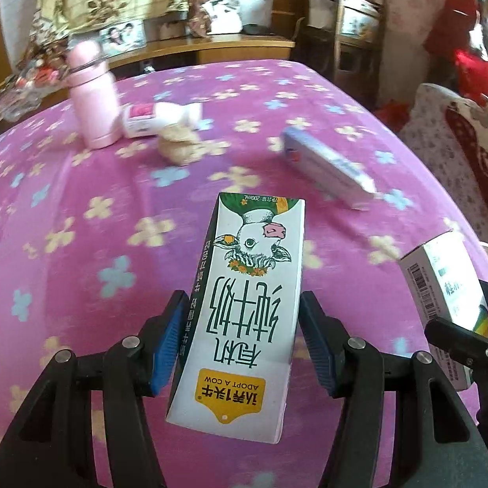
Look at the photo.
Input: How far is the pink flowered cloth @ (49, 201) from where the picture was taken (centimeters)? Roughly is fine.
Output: 24
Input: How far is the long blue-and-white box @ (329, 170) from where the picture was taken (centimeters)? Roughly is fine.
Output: 23
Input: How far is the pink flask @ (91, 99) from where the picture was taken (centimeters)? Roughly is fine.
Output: 24
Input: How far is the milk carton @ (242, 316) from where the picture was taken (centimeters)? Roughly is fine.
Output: 9
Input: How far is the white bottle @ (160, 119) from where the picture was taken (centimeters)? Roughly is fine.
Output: 28
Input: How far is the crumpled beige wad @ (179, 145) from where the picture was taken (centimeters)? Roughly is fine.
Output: 25
